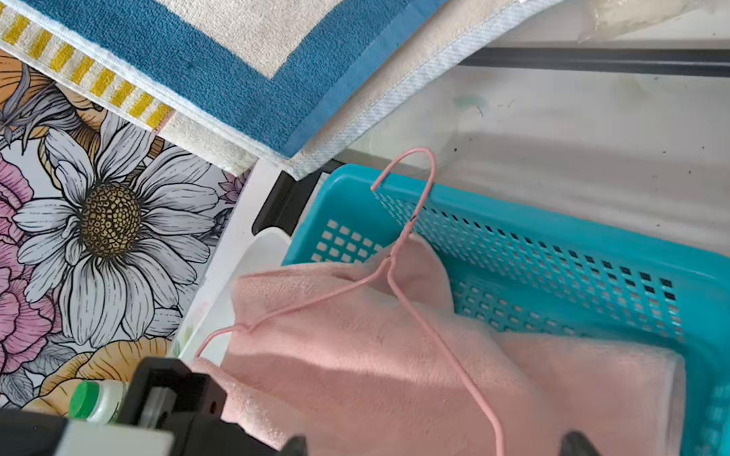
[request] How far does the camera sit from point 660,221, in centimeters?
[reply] approximately 31.1 centimeters
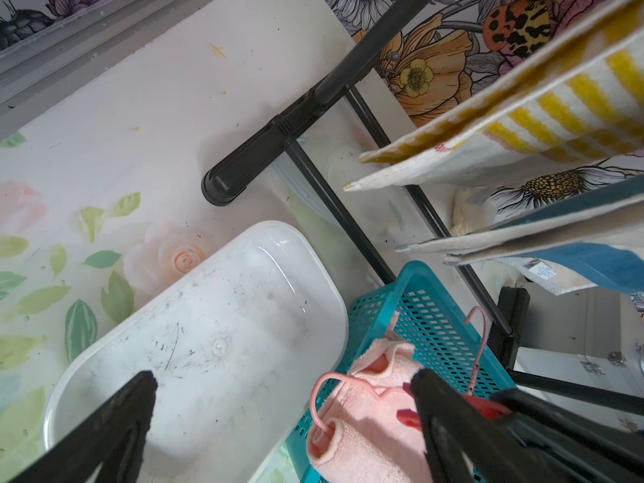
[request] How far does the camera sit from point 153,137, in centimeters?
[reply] approximately 26.9 centimeters
